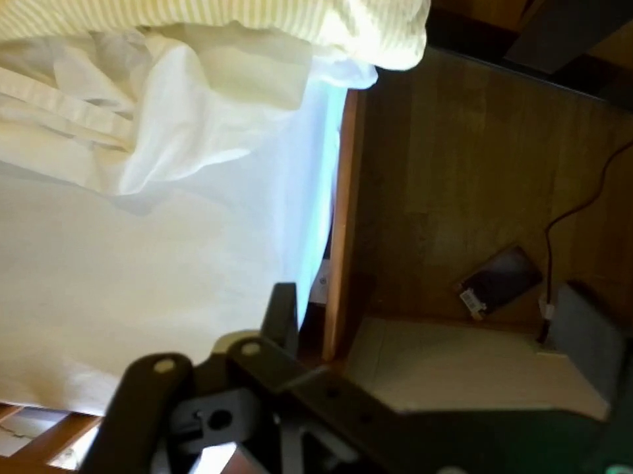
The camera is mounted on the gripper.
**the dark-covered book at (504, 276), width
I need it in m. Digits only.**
0.117

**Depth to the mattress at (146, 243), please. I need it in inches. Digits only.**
17.2

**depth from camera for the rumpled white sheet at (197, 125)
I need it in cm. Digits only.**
40.3

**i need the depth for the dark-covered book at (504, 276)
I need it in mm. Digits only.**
1188

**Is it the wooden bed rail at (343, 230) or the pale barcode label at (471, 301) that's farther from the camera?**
pale barcode label

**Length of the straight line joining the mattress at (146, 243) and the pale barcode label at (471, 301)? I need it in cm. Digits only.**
93.7

